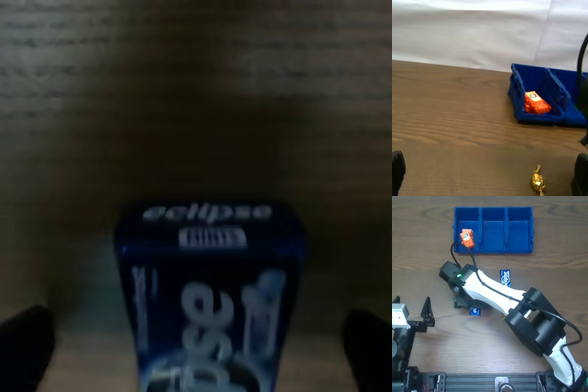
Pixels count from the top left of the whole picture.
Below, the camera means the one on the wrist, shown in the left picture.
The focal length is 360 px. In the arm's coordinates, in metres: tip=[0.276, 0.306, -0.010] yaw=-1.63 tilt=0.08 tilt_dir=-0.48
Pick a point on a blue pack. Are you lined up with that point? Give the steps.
Blue pack: at (210, 294)
Where the gripper would land: (203, 308)
Offset right in the image: about 0.001 m
Offset up in the image: about 0.025 m
Image right, in the arm's axes = (cos(yaw), sin(yaw)) = (cos(-1.63), sin(-1.63)) = (-0.059, -0.998)
Image up, in the arm's axes = (-sin(yaw), cos(yaw)) = (0.998, -0.059)
Move = offset right * image right + offset up * image up = 0.001 * (-0.059, -0.998) + 0.025 * (0.998, -0.059) = (0.025, -0.002) m
Target = tip + move = (0.276, 0.306) + (0.025, -0.002) = (0.301, 0.304) m
Distance to move = sqrt(0.025^2 + (-0.002)^2) = 0.025 m
Lined up (within 0.02 m)? 0.025 >= 0.02, so no
